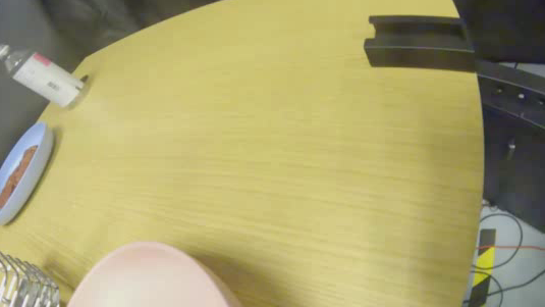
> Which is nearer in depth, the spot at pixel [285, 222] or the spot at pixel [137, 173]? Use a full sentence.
Between the spot at pixel [285, 222] and the spot at pixel [137, 173], the one more in the foreground is the spot at pixel [285, 222].
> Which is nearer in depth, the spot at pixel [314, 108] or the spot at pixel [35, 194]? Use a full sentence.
Between the spot at pixel [314, 108] and the spot at pixel [35, 194], the one more in the foreground is the spot at pixel [314, 108].
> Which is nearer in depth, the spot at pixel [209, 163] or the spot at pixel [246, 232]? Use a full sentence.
Between the spot at pixel [209, 163] and the spot at pixel [246, 232], the one more in the foreground is the spot at pixel [246, 232].
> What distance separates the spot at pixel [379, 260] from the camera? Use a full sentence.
The distance between the lens and the spot at pixel [379, 260] is 136 mm.
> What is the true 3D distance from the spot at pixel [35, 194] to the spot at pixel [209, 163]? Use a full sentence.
The distance from the spot at pixel [35, 194] to the spot at pixel [209, 163] is 344 mm.
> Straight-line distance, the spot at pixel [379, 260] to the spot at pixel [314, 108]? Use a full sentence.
The spot at pixel [379, 260] and the spot at pixel [314, 108] are 126 mm apart.
